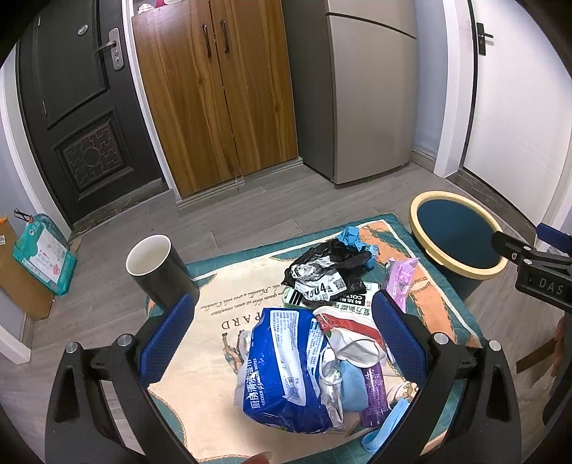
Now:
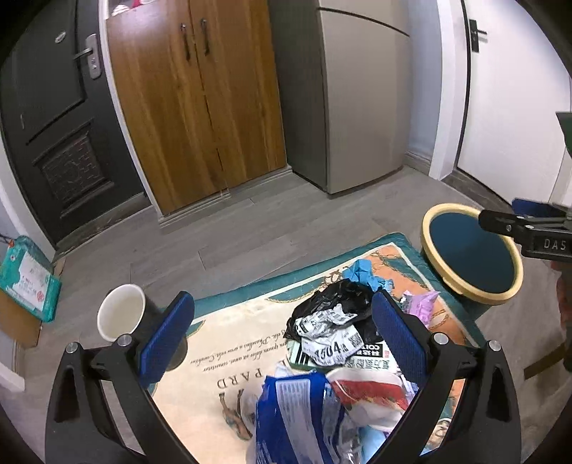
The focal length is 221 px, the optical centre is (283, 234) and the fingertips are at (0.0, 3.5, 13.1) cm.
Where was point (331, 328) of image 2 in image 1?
[320, 273]
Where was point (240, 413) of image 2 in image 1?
[238, 350]
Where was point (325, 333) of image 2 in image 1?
[314, 276]
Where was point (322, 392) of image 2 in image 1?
[308, 325]
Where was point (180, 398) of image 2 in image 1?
[187, 339]
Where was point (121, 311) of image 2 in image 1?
[150, 254]
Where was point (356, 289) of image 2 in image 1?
[344, 247]
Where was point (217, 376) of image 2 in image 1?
[222, 319]
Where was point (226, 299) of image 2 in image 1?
[236, 257]
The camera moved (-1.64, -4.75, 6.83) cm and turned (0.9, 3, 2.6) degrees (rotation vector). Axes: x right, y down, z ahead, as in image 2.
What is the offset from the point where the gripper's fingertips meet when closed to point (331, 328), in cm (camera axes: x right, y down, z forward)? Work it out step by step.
Match in image 1: (320, 273)
Lens distortion: too large to triangulate
Depth by eye ≈ 21.9 cm
Right of the camera ≈ 5.3 cm
Down from the camera ≈ 10.2 cm
Offset = (right, down, depth) − fingertips = (5.3, 10.2, 21.9) − (0.0, 3.5, 13.1) = (5.3, 6.7, 8.8) cm
Between the fingers? no
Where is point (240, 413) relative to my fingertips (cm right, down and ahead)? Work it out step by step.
Match in image 1: (238, 350)
Lens distortion: too large to triangulate
Depth by eye ≈ 19.7 cm
Right of the camera ≈ -5.2 cm
Down from the camera ≈ 21.8 cm
Offset = (right, down, depth) − fingertips = (-5.2, 21.8, 19.7) − (0.0, 3.5, 13.1) = (-5.2, 18.3, 6.6) cm
Between the fingers? no
